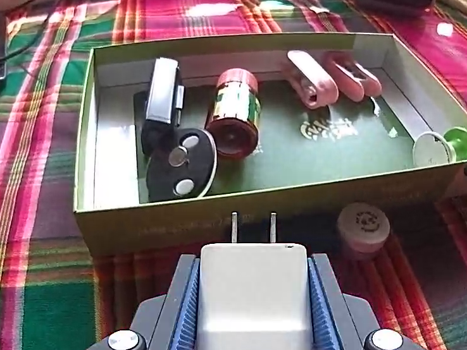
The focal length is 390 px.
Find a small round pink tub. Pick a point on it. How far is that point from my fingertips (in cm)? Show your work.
Where the fingertips would meet: pixel (249, 266), depth ≈ 13.1 cm
Small round pink tub: pixel (364, 229), depth ≈ 18.3 cm
Forward = object depth - fingertip depth = 18.3 - 13.1 = 5.2 cm
Right of the fingertips ≈ 5.6 cm
Down from the fingertips ≈ -0.4 cm
Total distance = √(forward² + right² + down²) = √(5.2² + 5.6² + (-0.4)²) = 7.7 cm
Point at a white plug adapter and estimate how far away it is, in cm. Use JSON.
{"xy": [253, 308], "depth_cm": 10.1}
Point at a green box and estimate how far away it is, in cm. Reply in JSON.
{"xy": [188, 222], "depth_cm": 17.3}
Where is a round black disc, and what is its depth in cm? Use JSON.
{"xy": [182, 165], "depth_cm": 19.9}
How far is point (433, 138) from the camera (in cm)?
21.7
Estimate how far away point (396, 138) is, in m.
0.26
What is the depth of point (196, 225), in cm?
17.6
